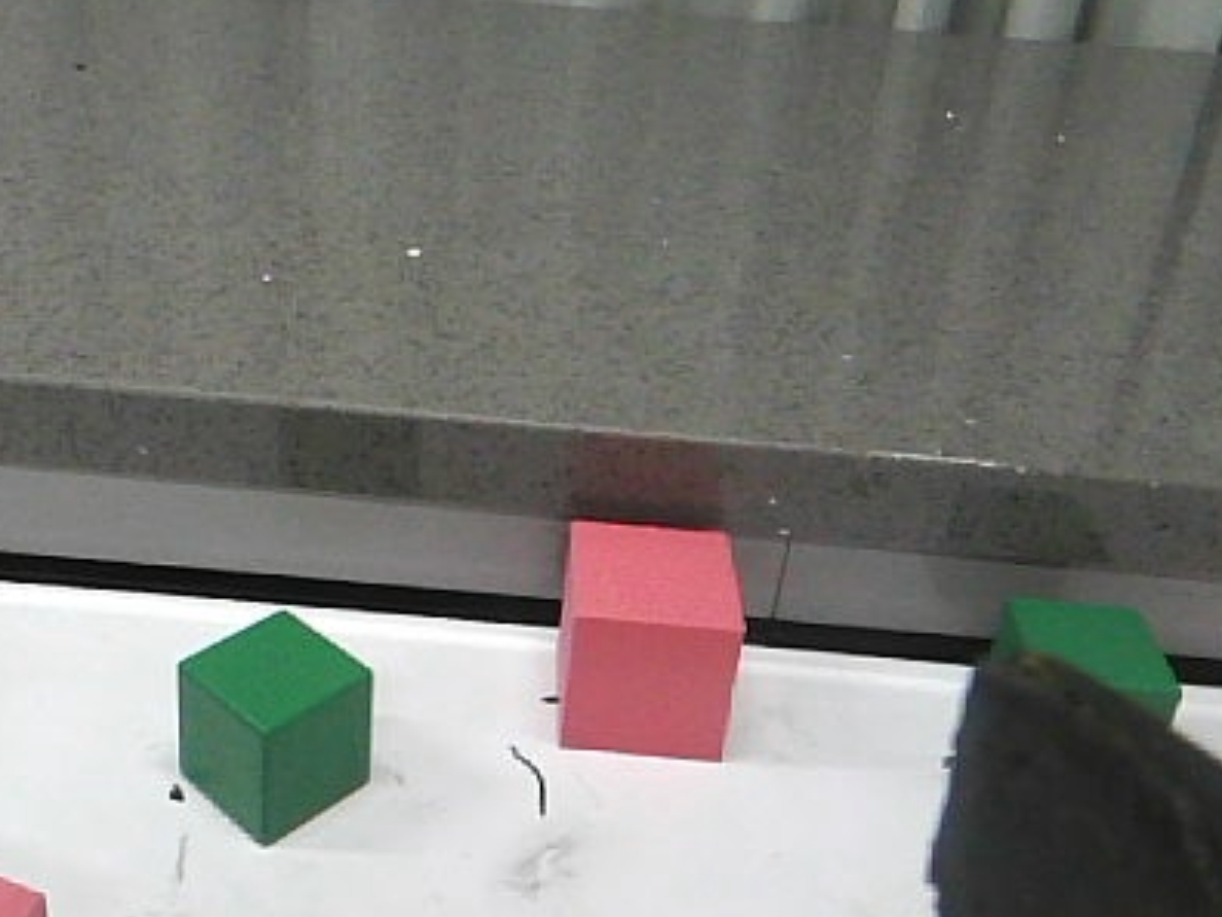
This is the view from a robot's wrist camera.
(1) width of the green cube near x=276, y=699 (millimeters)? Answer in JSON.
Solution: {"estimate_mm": 74}
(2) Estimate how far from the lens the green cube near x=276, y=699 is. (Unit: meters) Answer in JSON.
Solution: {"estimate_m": 0.49}
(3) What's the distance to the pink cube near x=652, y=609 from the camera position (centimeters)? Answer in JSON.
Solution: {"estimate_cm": 53}
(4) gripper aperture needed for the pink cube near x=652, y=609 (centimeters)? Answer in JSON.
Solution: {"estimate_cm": 6}
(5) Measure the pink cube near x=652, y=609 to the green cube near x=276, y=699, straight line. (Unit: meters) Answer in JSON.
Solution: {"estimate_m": 0.13}
